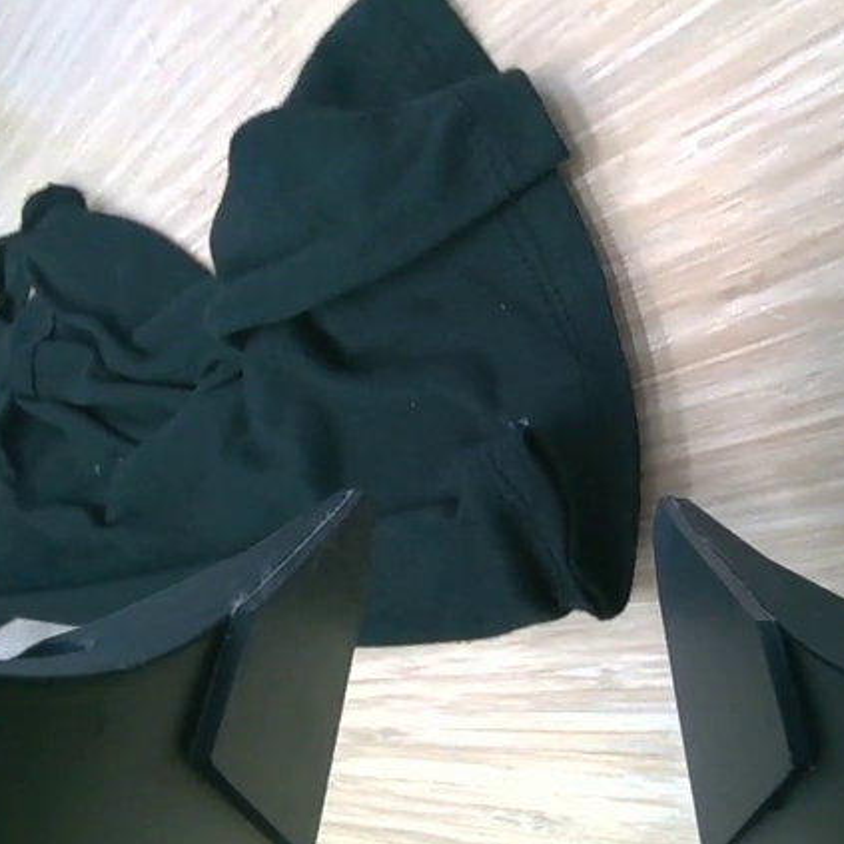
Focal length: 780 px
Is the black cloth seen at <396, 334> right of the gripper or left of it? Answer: left
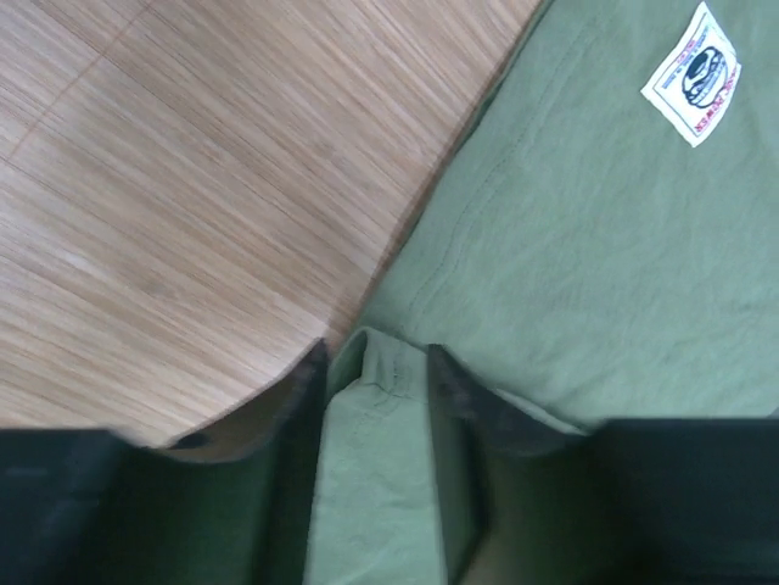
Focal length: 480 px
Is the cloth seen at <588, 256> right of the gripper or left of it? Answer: right
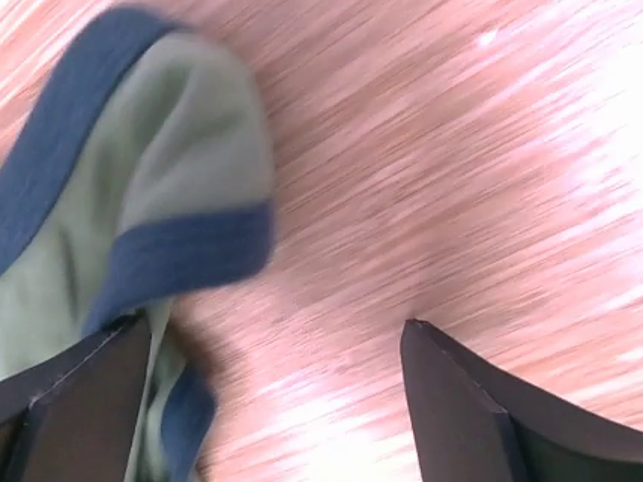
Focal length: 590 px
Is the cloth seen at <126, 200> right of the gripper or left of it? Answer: left
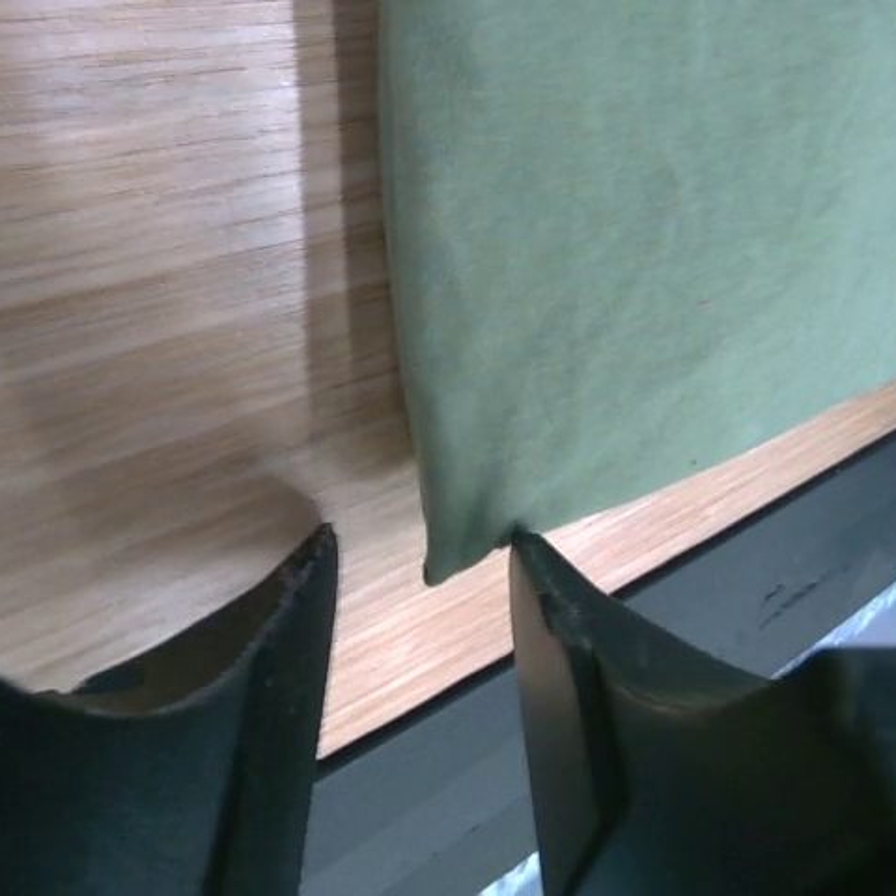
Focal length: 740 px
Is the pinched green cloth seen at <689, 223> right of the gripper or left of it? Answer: right
